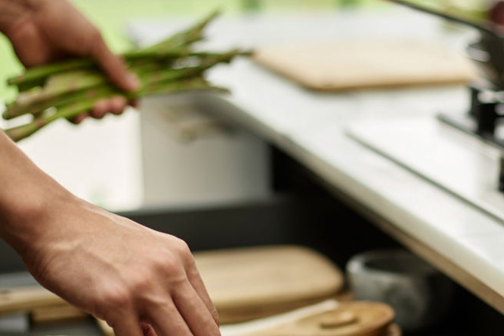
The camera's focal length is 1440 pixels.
camera-to-ceramic bowl located at (401,286) distance = 4.0 feet
the point at (270,168)/the bunch of asparagus located at (95,86) farther from lens = the point at (270,168)
camera range to the point at (382,193) = 3.9 feet
the ceramic bowl located at (401,286) distance from the bunch of asparagus located at (95,86) = 1.2 feet
the point at (197,170) distance from viewpoint = 5.7 feet
camera depth of the point at (123,293) = 2.8 feet
